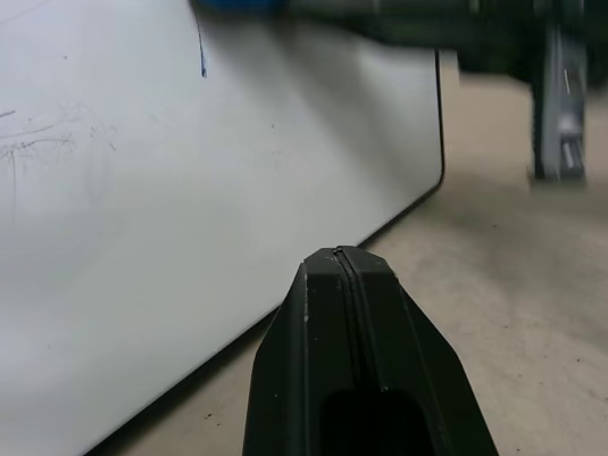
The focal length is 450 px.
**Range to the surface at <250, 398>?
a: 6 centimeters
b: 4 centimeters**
a

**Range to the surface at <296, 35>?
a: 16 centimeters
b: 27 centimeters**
a

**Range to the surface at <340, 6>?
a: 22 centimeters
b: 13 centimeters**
b

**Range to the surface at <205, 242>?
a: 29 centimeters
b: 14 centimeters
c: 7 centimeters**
b

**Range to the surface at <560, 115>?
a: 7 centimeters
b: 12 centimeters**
b

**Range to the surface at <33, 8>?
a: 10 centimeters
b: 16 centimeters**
a

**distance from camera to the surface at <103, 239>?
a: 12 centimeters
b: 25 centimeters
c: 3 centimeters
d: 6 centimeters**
a

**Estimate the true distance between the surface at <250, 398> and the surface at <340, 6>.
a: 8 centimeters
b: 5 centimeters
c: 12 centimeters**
c

